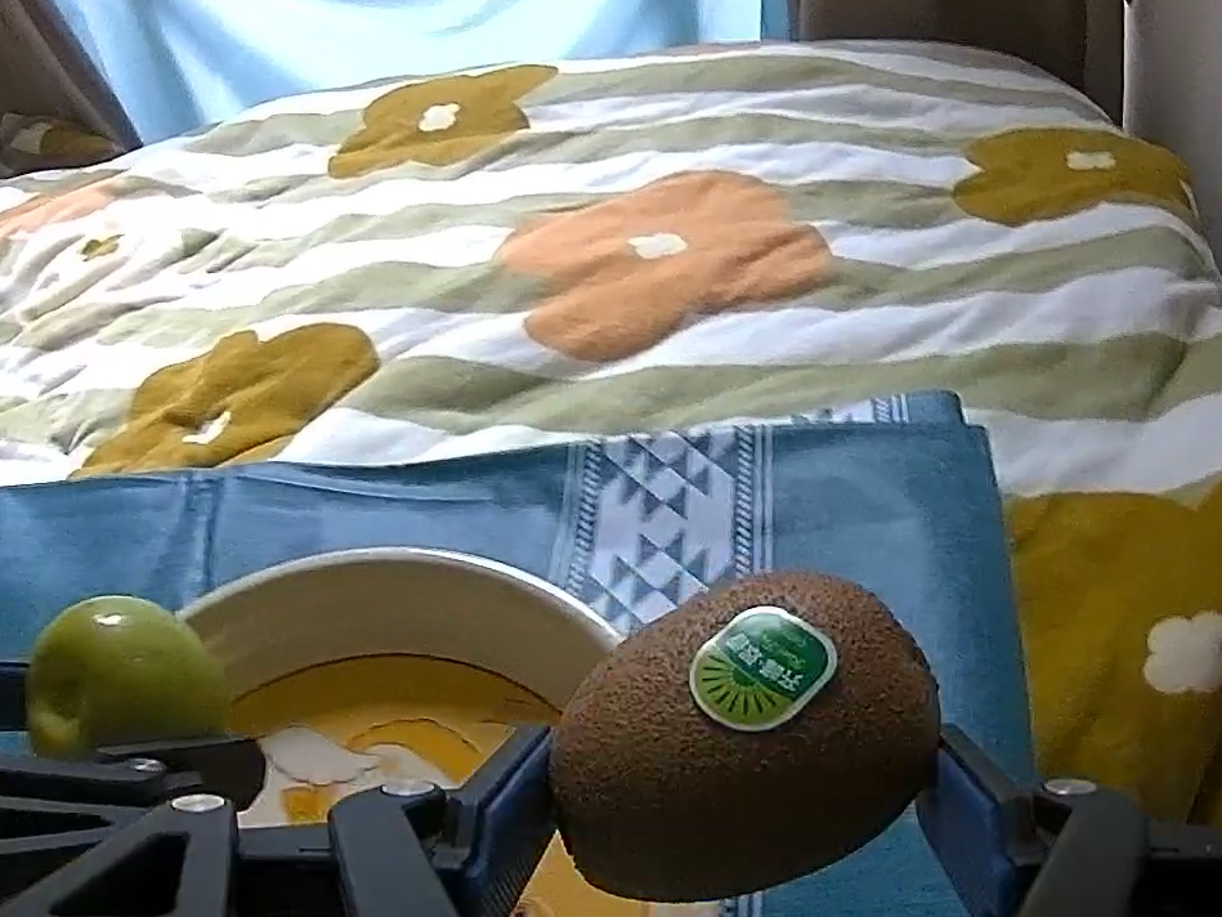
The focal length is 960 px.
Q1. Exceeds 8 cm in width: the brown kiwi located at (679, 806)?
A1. no

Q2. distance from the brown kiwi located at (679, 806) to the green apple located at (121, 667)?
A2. 14.8 cm

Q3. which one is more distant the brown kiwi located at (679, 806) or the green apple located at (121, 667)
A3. the green apple

